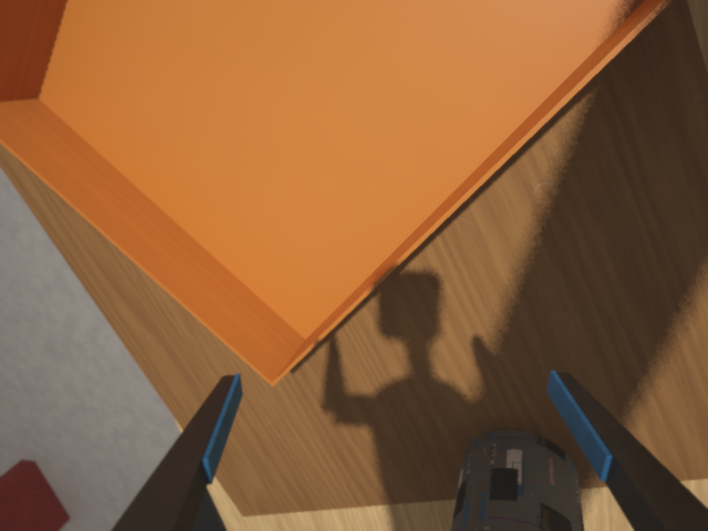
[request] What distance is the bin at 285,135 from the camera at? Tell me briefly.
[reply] 26.9 centimetres from the camera.
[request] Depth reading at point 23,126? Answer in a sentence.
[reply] I'd estimate 29.5 centimetres.
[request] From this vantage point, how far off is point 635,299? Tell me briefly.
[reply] Somewhere near 24.4 centimetres.
